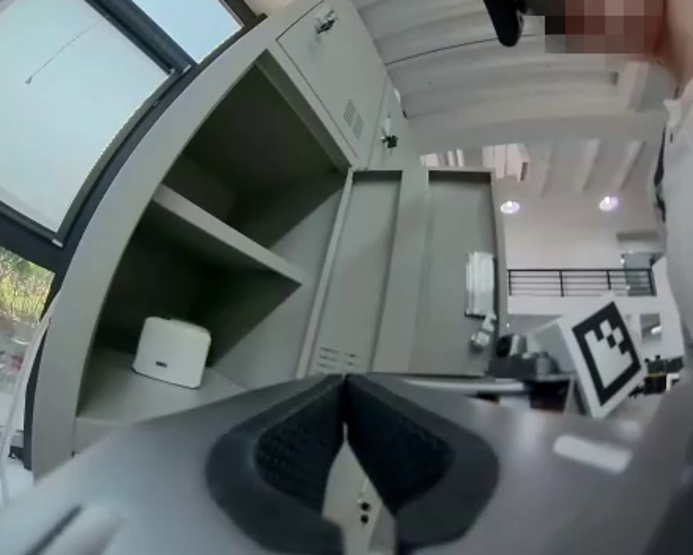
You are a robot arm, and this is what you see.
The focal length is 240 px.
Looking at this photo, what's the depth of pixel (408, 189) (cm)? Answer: About 36.2 cm.
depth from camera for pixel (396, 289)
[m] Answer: I'd estimate 0.315 m.
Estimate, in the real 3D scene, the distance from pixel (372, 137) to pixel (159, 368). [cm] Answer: It's about 57.6 cm.
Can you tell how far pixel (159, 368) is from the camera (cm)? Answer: Somewhere near 24.9 cm.
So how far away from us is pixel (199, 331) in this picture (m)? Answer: 0.289 m.
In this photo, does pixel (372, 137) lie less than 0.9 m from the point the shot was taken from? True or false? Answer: true
